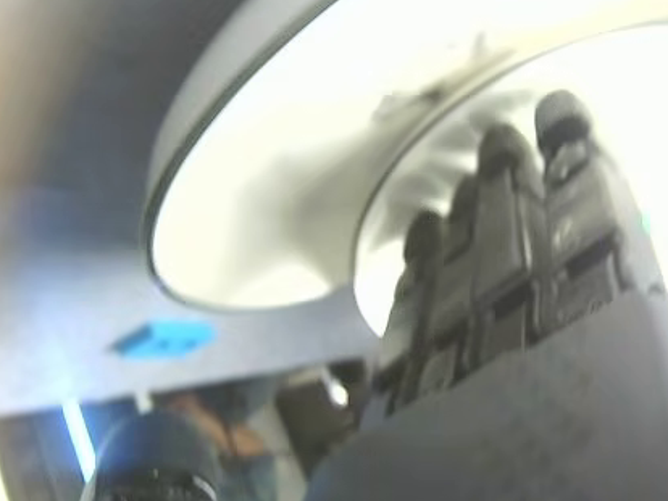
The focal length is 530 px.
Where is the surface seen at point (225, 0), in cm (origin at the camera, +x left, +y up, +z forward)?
(2.2, 5.2, 12.3)

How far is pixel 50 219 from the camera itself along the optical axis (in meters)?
0.169

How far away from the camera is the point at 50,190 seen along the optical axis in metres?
0.157

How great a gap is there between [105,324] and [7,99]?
5.73 inches

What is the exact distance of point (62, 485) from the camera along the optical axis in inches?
19.89

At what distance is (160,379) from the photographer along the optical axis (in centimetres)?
36.3

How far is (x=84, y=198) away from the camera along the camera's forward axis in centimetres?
16.6

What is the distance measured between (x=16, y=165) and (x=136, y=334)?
145mm

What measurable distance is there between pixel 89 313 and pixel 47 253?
57mm

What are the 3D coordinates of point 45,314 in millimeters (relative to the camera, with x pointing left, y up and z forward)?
(108, -25, 221)

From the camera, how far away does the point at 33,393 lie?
0.291 metres

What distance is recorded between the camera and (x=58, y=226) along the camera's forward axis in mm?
173

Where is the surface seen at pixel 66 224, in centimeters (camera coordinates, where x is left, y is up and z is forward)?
(7.7, 0.7, 17.4)

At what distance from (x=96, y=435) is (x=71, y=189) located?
472mm

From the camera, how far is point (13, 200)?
156 mm

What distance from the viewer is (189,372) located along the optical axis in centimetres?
37.6
